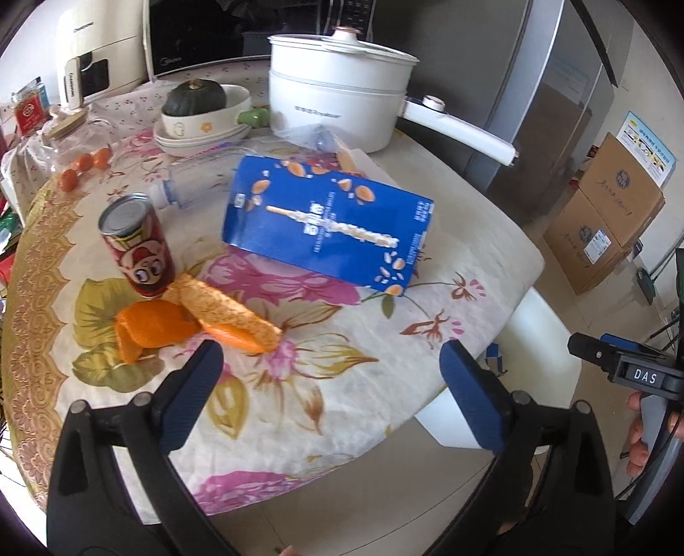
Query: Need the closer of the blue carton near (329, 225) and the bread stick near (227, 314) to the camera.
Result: the bread stick
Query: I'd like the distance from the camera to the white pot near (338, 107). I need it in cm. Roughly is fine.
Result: 31 centimeters
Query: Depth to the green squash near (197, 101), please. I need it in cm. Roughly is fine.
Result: 29 centimeters
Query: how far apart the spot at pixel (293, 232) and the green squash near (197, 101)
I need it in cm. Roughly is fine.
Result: 27 centimeters
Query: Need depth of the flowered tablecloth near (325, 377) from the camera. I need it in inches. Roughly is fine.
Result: 8 inches
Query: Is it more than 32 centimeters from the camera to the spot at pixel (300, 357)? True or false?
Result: false
